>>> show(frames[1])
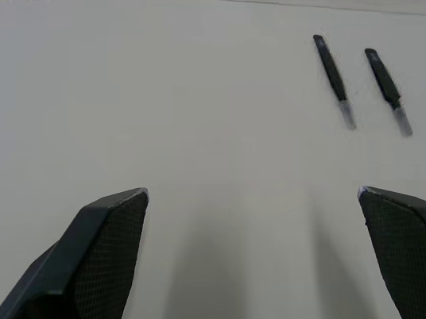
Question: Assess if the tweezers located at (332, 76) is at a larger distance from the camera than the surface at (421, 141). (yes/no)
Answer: Yes

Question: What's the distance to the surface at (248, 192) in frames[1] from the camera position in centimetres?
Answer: The distance from the camera to the surface at (248, 192) in frames[1] comes out to 13.3 centimeters.

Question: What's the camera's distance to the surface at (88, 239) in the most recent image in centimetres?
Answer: The depth of the surface at (88, 239) in the most recent image is 6.5 centimeters.

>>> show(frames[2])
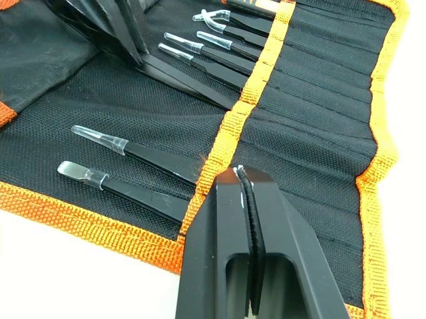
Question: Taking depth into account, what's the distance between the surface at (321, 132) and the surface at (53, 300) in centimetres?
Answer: The estimated distance from the surface at (53, 300) to the surface at (321, 132) is 12.0 centimeters.

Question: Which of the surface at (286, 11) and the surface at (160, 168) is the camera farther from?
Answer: Of the surface at (286, 11) and the surface at (160, 168), the one farther from the camera is the surface at (286, 11).

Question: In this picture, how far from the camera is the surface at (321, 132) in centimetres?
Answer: In this image, the depth of the surface at (321, 132) is roughly 11.9 centimeters.

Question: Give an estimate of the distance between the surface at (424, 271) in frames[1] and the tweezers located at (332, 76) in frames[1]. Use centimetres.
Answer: The estimated distance from the tweezers located at (332, 76) in frames[1] to the surface at (424, 271) in frames[1] is 15.2 centimeters.

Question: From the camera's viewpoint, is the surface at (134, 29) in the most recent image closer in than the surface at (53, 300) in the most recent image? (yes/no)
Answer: No

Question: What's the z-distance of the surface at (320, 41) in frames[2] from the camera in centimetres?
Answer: The z-distance from the camera to the surface at (320, 41) in frames[2] is 16.1 centimeters.

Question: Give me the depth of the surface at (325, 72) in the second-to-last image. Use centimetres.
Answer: The z-distance from the camera to the surface at (325, 72) in the second-to-last image is 20.1 centimeters.

